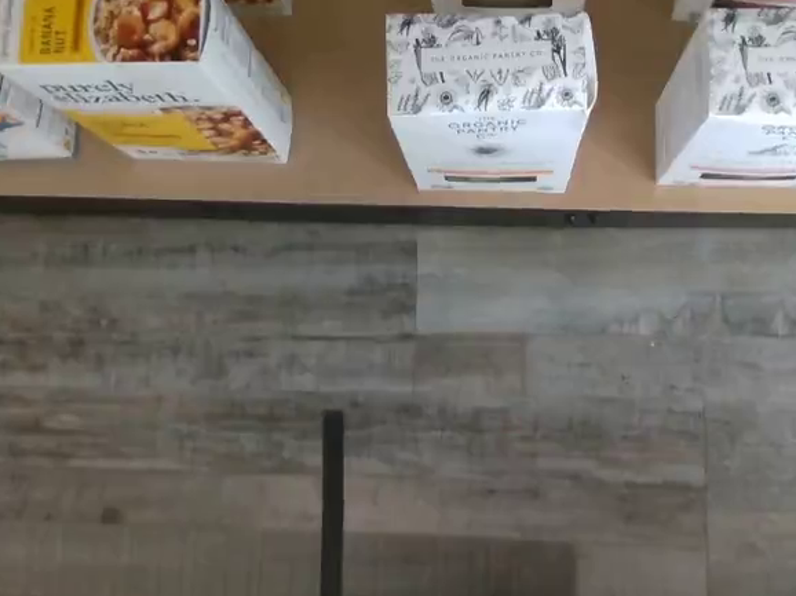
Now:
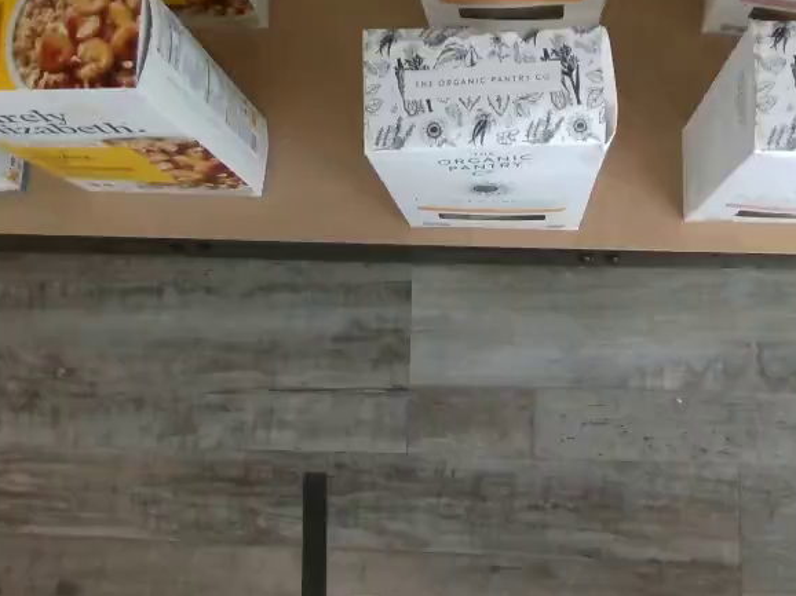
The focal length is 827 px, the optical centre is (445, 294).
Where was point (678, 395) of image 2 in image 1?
[651, 340]
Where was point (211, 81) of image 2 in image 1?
[252, 60]
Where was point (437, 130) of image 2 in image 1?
[448, 97]
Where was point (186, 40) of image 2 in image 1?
[234, 23]
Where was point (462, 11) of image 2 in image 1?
[464, 0]
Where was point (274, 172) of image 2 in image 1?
[298, 143]
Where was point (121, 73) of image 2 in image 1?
[187, 49]
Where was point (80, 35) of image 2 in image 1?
[151, 17]
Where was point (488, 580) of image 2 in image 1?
[485, 501]
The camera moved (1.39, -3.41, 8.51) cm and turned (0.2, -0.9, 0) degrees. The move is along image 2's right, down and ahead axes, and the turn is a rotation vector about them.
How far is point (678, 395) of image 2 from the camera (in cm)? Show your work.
Same point in image 1: (651, 340)
Lens distortion: small
Corrected for the turn = (651, 340) rotated by (-0.2, 0.9, 0) degrees = (665, 343)
Disparity in y = 343 - 395 = -52 px
Pixels from centre = 343 - 294 = 49 px
Depth = (focal length · move down - pixels from centre · move ahead) / disparity = (827 · (-3.41) - 49 · 8.51) / (-52) = (-2820.07 - 416.99) / (-52) = -3237.06 / (-52) = 62.3 cm
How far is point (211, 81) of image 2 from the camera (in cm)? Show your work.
Same point in image 1: (252, 60)
Lens distortion: small
Corrected for the turn = (252, 60) rotated by (-0.2, 0.9, 0) degrees = (266, 64)
Disparity in x = 266 - 211 = 55 px
Pixels from centre = 266 - 445 = -179 px
Depth = (focal length · move right - pixels from centre · move ahead) / disparity = (827 · 1.39 - (-179) · 8.51) / 55 = (1149.53 - (-1523.29)) / 55 = 2672.82 / 55 = 48.6 cm
